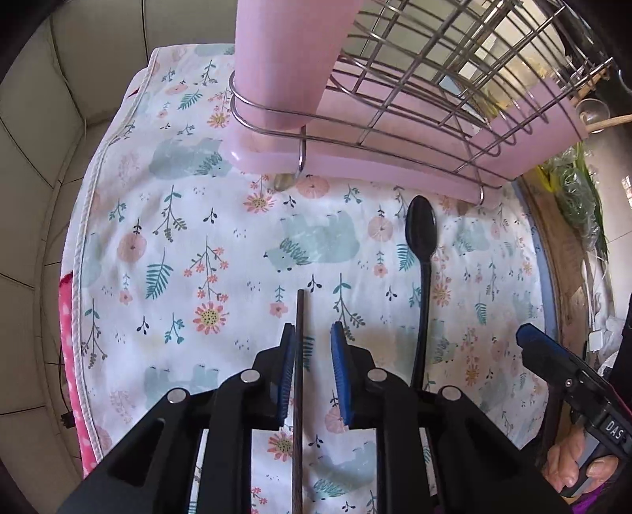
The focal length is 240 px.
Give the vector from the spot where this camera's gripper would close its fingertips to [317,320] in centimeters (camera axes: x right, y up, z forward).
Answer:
(0.3, 0.2, 2.5)

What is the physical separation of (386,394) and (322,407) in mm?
87

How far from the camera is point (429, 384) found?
16.0 cm

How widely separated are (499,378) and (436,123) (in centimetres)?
26.6

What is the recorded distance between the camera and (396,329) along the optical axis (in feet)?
0.548

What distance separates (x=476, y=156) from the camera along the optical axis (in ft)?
0.484

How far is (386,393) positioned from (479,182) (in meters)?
0.213

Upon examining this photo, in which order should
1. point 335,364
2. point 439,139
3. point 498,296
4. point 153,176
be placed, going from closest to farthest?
point 335,364
point 153,176
point 439,139
point 498,296

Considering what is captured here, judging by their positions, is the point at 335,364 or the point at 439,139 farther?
the point at 439,139

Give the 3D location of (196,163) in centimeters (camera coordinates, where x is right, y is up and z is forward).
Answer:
(-8.9, 8.0, 15.6)

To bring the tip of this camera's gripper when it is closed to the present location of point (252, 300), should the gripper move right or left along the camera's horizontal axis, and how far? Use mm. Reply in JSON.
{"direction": "left", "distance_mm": 38}

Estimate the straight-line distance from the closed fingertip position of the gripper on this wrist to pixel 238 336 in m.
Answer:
0.047

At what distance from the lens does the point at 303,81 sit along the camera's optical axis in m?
0.101

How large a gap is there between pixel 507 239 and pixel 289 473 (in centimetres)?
33.2

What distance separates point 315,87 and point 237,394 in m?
0.148

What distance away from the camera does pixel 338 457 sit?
12.9cm

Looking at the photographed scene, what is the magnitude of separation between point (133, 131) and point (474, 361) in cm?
37.0

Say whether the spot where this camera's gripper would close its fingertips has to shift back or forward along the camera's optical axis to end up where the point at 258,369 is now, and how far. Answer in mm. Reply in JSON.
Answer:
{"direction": "back", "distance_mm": 45}

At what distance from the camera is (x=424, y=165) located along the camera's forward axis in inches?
6.57

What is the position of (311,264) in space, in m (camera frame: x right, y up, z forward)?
(-0.002, 0.003, 0.161)

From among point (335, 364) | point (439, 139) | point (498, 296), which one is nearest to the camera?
point (335, 364)

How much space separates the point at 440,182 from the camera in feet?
0.575

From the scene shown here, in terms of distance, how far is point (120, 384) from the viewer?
0.105m

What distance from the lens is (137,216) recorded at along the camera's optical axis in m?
0.135

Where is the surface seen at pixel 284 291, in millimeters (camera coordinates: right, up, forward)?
(-19, -14, 154)

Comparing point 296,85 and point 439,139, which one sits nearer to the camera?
point 296,85

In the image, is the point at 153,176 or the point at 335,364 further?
the point at 153,176
